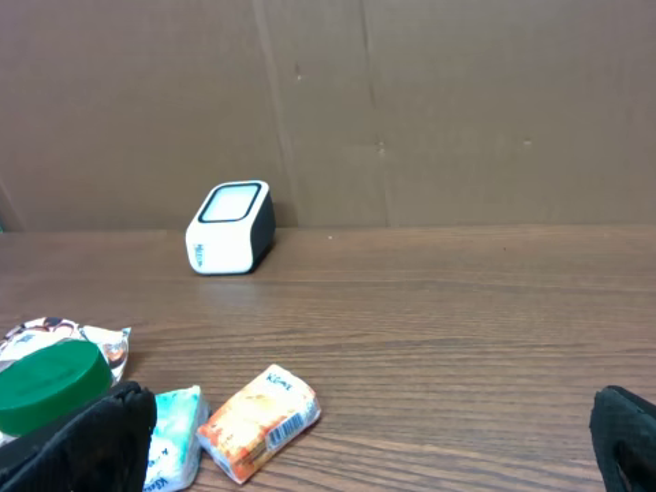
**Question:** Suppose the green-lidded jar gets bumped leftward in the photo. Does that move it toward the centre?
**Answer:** no

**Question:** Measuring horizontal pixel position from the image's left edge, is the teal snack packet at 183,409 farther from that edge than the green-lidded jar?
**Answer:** yes

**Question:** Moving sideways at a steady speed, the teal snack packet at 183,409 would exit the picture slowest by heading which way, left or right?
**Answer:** right

